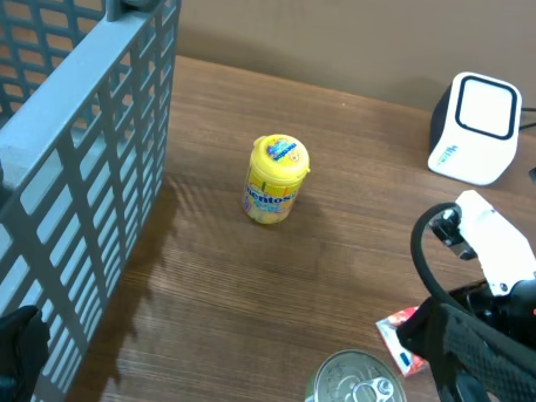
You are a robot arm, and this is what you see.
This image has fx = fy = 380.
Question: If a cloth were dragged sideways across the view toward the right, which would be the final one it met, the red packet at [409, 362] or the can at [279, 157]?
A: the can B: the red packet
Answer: B

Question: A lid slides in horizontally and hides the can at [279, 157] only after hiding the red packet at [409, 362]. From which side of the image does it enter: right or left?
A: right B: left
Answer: A

